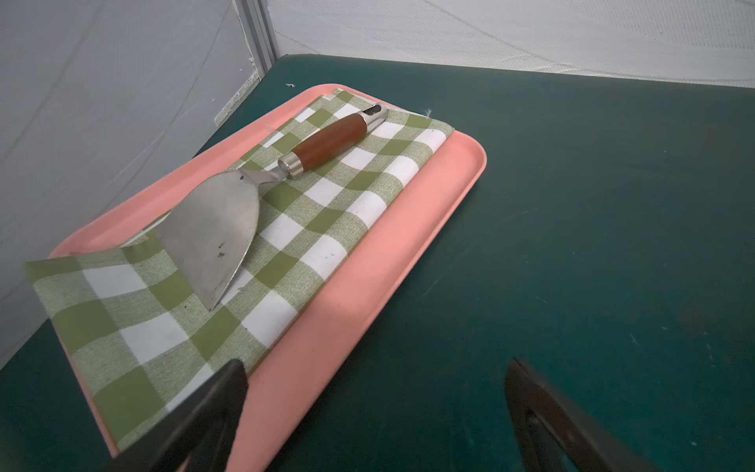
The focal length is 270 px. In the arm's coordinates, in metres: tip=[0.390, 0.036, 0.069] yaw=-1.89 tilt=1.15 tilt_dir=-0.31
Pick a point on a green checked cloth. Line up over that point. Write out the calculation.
Green checked cloth: pixel (145, 341)
Going straight down, the gripper lands at: (378, 405)
Offset right in the picture ≈ -0.128 m
Offset up in the picture ≈ 0.026 m
Picture right, in the arm's axes = (cos(yaw), sin(yaw)) = (cos(-1.89), sin(-1.89)) = (-0.314, -0.949)
Picture up, in the arm's axes = (-sin(yaw), cos(yaw)) = (0.949, -0.314)
Move = offset right * picture right + offset up * picture up = -0.128 * (-0.314, -0.949) + 0.026 * (0.949, -0.314) = (0.065, 0.113) m
Target = tip + move = (0.390, 0.036) + (0.065, 0.113) = (0.455, 0.149) m
Length of the move = sqrt(0.065^2 + 0.113^2) = 0.130 m
Lined up before the move (within 0.02 m)? 0.130 >= 0.02, so no
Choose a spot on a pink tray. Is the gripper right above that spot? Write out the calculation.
Pink tray: pixel (297, 369)
Going straight down, the gripper lands at: (378, 405)
Offset right in the picture ≈ -0.044 m
Offset up in the picture ≈ 0.014 m
Picture right, in the arm's axes = (cos(yaw), sin(yaw)) = (cos(-1.89), sin(-1.89)) = (-0.314, -0.949)
Picture up, in the arm's axes = (-sin(yaw), cos(yaw)) = (0.949, -0.314)
Move = offset right * picture right + offset up * picture up = -0.044 * (-0.314, -0.949) + 0.014 * (0.949, -0.314) = (0.027, 0.037) m
Target = tip + move = (0.390, 0.036) + (0.027, 0.037) = (0.417, 0.073) m
Length of the move = sqrt(0.027^2 + 0.037^2) = 0.046 m
Lined up (within 0.02 m)? 0.046 >= 0.02, so no
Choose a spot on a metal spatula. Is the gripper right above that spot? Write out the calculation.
Metal spatula: pixel (205, 233)
Going straight down, the gripper lands at: (378, 405)
Offset right in the picture ≈ -0.116 m
Offset up in the picture ≈ 0.091 m
Picture right, in the arm's axes = (cos(yaw), sin(yaw)) = (cos(-1.89), sin(-1.89)) = (-0.314, -0.949)
Picture up, in the arm's axes = (-sin(yaw), cos(yaw)) = (0.949, -0.314)
Move = offset right * picture right + offset up * picture up = -0.116 * (-0.314, -0.949) + 0.091 * (0.949, -0.314) = (0.123, 0.082) m
Target = tip + move = (0.390, 0.036) + (0.123, 0.082) = (0.513, 0.118) m
Length of the move = sqrt(0.123^2 + 0.082^2) = 0.148 m
Lined up (within 0.02 m)? 0.148 >= 0.02, so no
